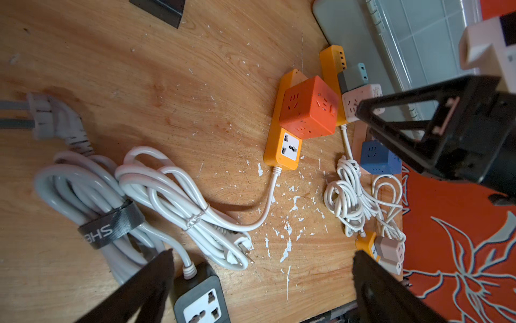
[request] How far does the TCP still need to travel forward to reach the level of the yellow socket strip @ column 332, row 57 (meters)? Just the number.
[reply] 0.355
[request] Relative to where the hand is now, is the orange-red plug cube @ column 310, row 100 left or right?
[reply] right
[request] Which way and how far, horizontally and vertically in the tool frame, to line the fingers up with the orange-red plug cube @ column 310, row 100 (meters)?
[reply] right: 0.064; up: 0.043
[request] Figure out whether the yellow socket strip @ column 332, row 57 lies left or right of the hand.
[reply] right
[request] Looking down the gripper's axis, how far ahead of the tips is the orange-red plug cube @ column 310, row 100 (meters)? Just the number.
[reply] 0.176
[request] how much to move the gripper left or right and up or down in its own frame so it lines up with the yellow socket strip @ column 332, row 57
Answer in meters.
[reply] right: 0.147; up: 0.090
